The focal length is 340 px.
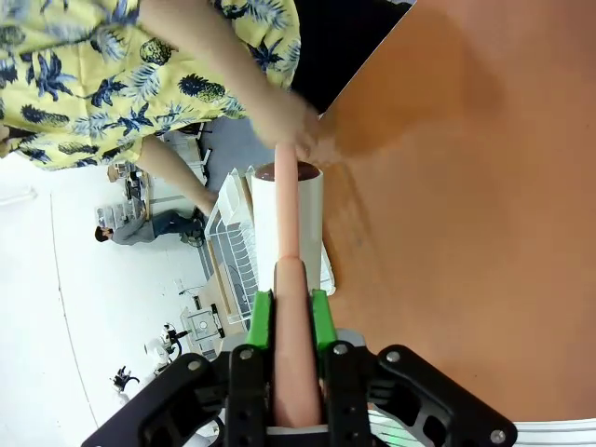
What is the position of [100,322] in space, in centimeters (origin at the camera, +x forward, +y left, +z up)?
(451.9, 312.8, -147.0)

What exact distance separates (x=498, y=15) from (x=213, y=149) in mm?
4325

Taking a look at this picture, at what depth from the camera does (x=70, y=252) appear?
462.1 cm

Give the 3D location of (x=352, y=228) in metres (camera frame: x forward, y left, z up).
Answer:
(0.609, -0.097, 0.001)

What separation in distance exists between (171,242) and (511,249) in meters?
5.701

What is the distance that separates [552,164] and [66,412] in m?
5.970

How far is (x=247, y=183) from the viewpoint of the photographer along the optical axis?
26.80 inches

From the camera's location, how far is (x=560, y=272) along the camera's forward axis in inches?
11.43

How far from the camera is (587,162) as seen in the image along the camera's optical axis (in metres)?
0.244

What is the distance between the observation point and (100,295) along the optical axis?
4.667m

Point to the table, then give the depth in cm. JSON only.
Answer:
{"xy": [447, 234], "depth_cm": 42.8}

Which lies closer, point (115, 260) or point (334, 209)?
point (334, 209)

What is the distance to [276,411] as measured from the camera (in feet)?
0.317

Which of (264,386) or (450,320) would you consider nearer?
(264,386)

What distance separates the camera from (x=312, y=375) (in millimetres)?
109

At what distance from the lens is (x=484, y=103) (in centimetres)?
33.8

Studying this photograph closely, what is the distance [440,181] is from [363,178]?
159 millimetres

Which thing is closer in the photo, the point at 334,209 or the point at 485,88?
the point at 485,88

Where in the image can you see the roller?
(290, 224)
